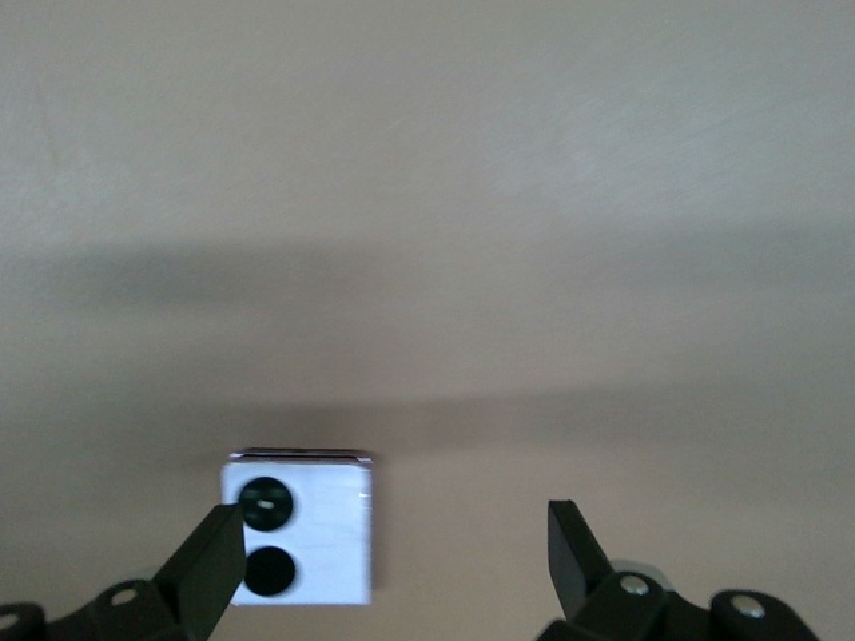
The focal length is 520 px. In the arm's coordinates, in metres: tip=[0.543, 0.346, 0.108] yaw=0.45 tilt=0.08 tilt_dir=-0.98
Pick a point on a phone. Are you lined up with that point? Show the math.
Phone: at (314, 534)
Where the gripper would land: (405, 398)
Error right in the picture ≈ -0.047 m
Error up in the picture ≈ -0.066 m
Picture right, in the arm's axes = (cos(yaw), sin(yaw)) = (cos(0.45), sin(0.45)) = (0.900, 0.435)
Picture up, in the arm's axes = (-sin(yaw), cos(yaw)) = (-0.435, 0.900)
Move = error right × picture right + error up × picture up = -0.047 × (0.900, 0.435) + (-0.066) × (-0.435, 0.900) = (-0.014, -0.080) m
Target = tip + move = (0.543, 0.346) + (-0.014, -0.080) = (0.529, 0.266) m
Distance to move = √((-0.014)² + (-0.080)²) = 0.081 m
Lined up (within 0.02 m)? 0.081 ≥ 0.02, so no
